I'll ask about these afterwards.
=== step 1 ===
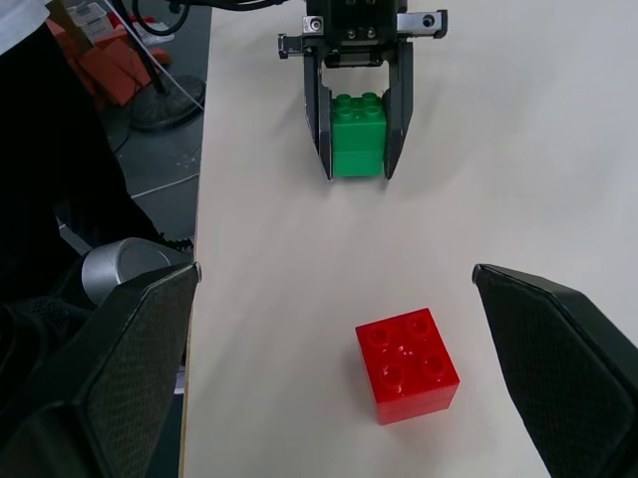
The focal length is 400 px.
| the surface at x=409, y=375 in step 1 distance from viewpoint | 14 cm |
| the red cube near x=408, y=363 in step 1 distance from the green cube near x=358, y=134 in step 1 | 13 cm |
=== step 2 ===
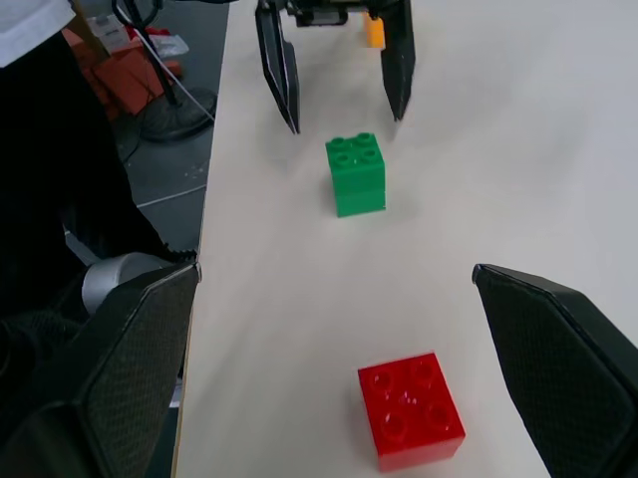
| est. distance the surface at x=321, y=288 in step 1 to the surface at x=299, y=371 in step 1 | 4 cm |
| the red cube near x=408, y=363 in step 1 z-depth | 14 cm |
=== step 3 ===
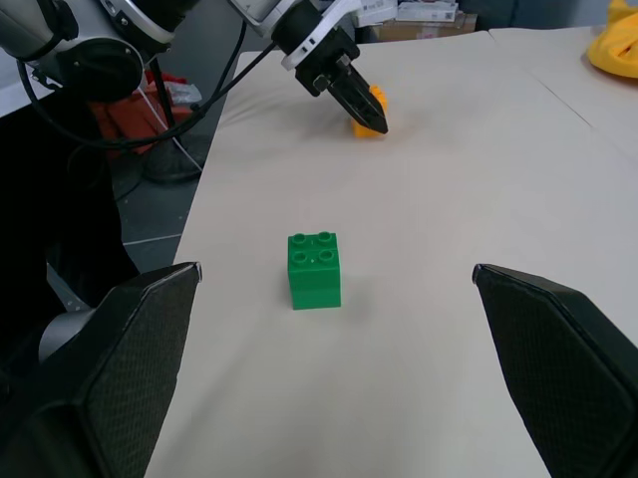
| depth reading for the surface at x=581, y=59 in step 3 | 52 cm |
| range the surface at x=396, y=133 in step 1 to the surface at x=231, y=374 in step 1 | 15 cm |
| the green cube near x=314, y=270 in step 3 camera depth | 22 cm |
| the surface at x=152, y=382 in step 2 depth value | 7 cm |
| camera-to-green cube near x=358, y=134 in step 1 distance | 22 cm |
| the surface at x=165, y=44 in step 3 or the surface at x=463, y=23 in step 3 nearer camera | The surface at x=165, y=44 in step 3 |
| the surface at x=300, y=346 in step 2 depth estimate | 19 cm |
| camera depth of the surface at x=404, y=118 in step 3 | 42 cm |
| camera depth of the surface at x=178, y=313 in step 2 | 9 cm |
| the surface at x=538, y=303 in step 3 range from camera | 7 cm |
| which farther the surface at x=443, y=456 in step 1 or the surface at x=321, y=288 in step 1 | The surface at x=321, y=288 in step 1 |
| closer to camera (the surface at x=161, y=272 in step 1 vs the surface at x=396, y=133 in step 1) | The surface at x=161, y=272 in step 1 |
